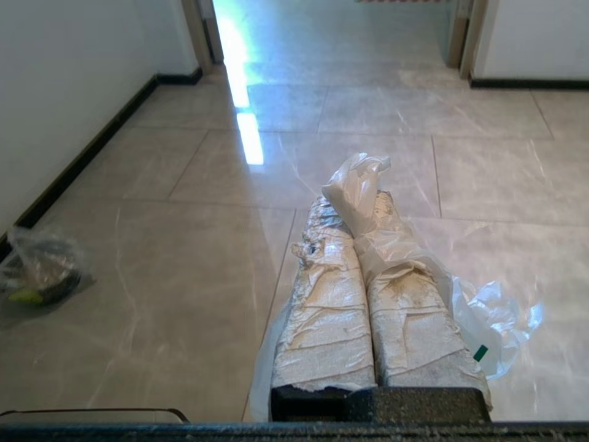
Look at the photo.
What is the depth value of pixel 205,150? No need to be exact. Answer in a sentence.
Its depth is about 147 cm.
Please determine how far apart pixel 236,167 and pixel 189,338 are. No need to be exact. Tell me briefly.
roughly 65 cm
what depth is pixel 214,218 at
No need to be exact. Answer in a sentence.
The depth is 120 cm.
